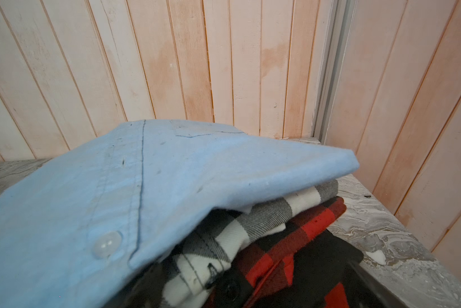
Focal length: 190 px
Centering the claw on the folded light-blue shirt at pixel <141, 190> means moving it 75 millimetres left and 19 millimetres up.
Expressed in the hand's own frame, the displacement to the white-and-grey plaid shirt at pixel <258, 221> is 2 millimetres right, 2 millimetres up and 33 millimetres forward.
The estimated depth of the folded light-blue shirt at pixel <141, 190> from the camera is 124 millimetres.
